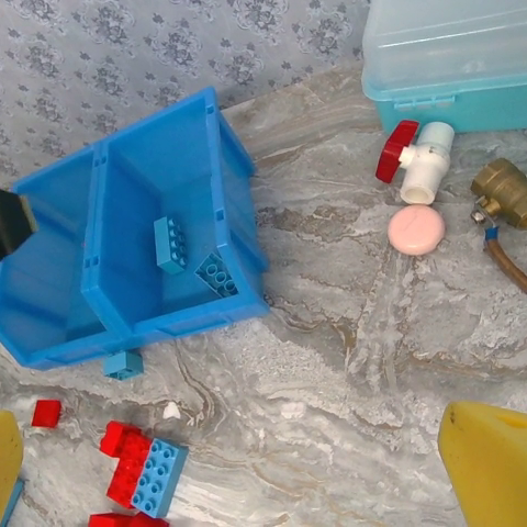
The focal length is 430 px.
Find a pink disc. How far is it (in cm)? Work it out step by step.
Pixel: (415, 230)
Endpoints: (416, 204), (416, 255)
Size in the image = 255 - 204 = 51 px
True size: about 4.9 cm
Distance = focal length * true size / size in the image = 430 * 4.9 / 51 = 41.3 cm
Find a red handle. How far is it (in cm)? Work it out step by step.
Pixel: (403, 134)
Endpoints: (380, 179), (409, 121)
Size in the image = sqrt((409 - 380)^2 + (179 - 121)^2) = 65 px
True size: about 6.5 cm
Distance = focal length * true size / size in the image = 430 * 6.5 / 65 = 43.0 cm
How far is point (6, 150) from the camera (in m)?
0.727
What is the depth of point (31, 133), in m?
0.689
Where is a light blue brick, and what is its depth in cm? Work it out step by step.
Pixel: (166, 458)
Endpoints: (142, 472), (176, 485)
Size in the image = sqrt((176 - 142)^2 + (485 - 472)^2) = 36 px
True size: about 3.5 cm
Distance = focal length * true size / size in the image = 430 * 3.5 / 36 = 41.8 cm
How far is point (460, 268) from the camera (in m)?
0.379
